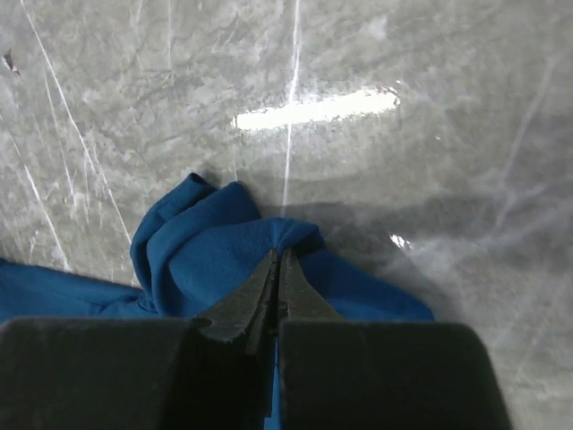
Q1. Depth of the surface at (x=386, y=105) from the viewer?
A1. Approx. 0.144 m

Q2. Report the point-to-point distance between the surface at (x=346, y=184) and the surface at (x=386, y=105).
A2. Approx. 0.039 m

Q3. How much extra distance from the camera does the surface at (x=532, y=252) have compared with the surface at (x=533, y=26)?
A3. Approx. 0.022 m

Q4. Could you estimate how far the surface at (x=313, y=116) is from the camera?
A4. Approx. 0.161 m

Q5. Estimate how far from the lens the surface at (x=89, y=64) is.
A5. Approx. 0.221 m

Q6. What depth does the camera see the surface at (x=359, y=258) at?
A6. Approx. 0.174 m

